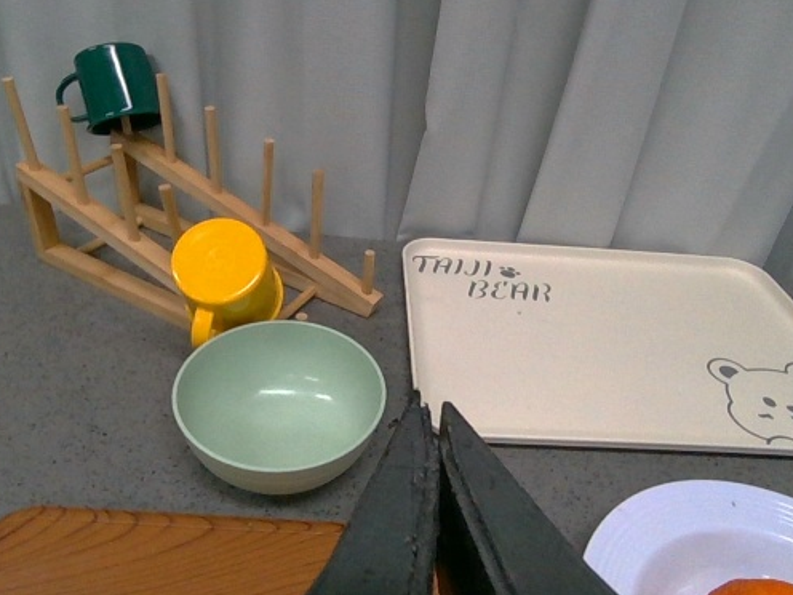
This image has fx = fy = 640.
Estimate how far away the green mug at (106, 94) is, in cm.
58.9
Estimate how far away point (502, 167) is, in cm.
65.4
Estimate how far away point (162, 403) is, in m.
0.48
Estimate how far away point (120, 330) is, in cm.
55.1
